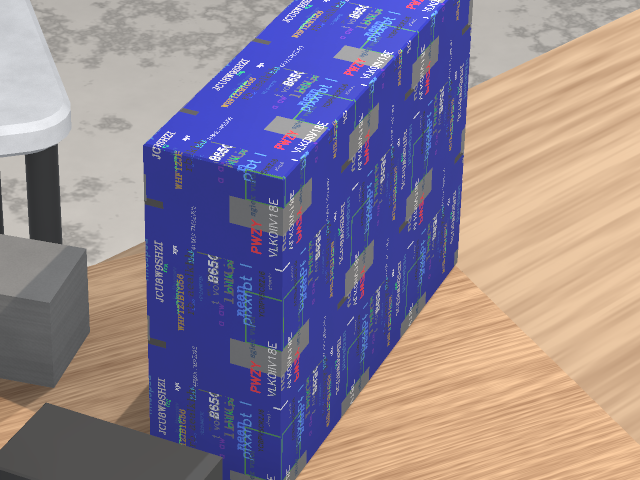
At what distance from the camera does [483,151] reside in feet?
4.081

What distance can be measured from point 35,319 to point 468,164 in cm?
29.3

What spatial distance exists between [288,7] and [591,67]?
34.4 cm

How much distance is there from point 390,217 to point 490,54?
2018mm

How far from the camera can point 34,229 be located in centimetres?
199.2

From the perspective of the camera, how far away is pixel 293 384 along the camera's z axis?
96.9 centimetres

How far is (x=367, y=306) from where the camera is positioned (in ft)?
3.392

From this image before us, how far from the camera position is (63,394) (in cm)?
104.9

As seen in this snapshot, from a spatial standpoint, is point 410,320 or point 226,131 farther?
point 410,320

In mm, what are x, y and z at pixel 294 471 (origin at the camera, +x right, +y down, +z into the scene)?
(-11, 99, 996)

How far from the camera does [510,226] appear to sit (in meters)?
1.181

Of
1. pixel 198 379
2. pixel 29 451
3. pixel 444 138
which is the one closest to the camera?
pixel 29 451

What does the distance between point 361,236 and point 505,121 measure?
287mm

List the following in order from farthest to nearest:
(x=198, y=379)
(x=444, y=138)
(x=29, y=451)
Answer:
(x=444, y=138), (x=198, y=379), (x=29, y=451)

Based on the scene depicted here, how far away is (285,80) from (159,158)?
2.97 inches

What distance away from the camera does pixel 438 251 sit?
1113 millimetres

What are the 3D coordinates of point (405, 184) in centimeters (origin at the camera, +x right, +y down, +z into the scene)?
(3.8, -2.5, 104.2)

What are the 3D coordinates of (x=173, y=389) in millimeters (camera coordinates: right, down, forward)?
(-62, 63, 982)

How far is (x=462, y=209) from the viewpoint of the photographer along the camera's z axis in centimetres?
119.4

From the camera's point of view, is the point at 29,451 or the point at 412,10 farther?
the point at 412,10

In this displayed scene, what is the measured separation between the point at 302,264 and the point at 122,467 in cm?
11.3

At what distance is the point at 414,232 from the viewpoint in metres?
1.071
